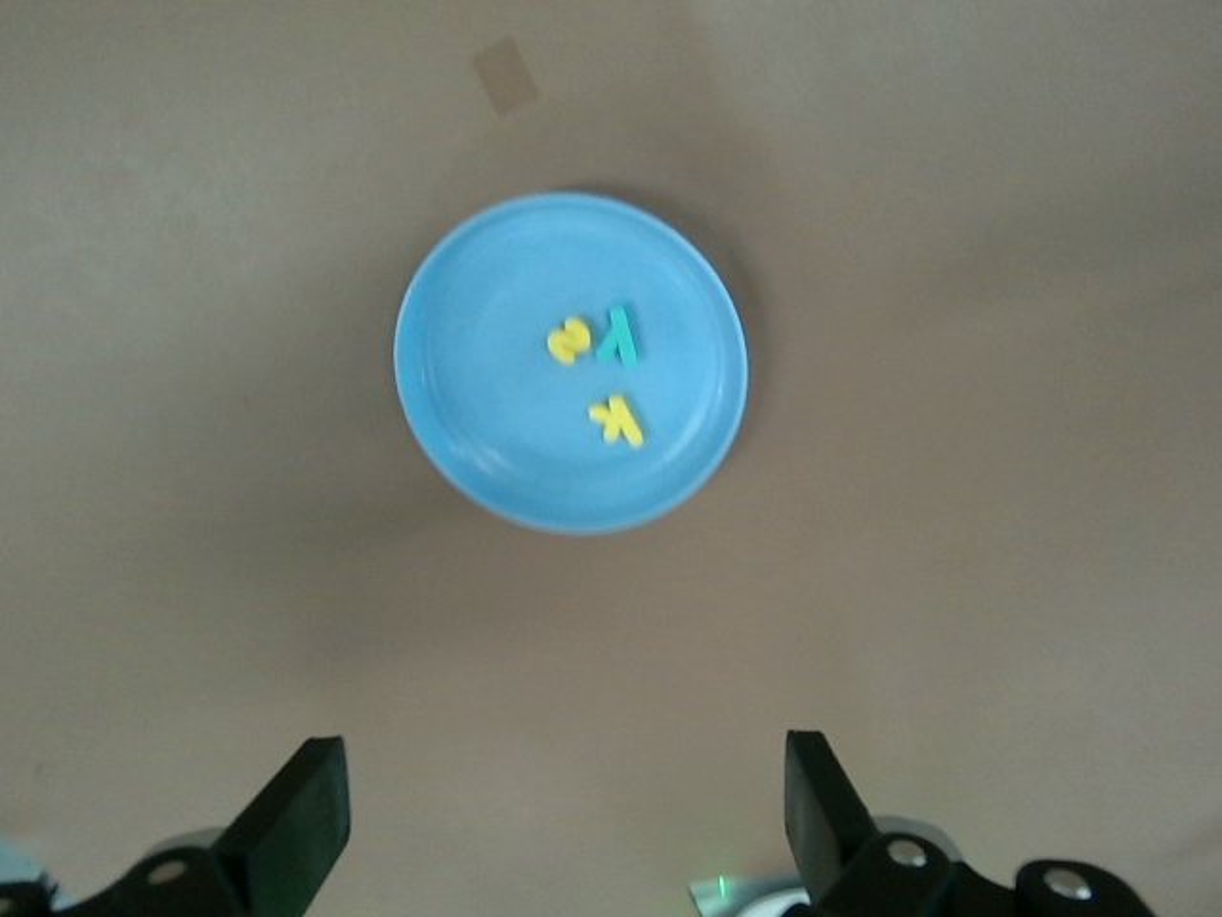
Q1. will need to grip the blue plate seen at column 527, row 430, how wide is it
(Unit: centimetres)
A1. It measures about 19.5 cm.

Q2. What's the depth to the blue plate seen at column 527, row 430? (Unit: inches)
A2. It's roughly 17.7 in from the lens.

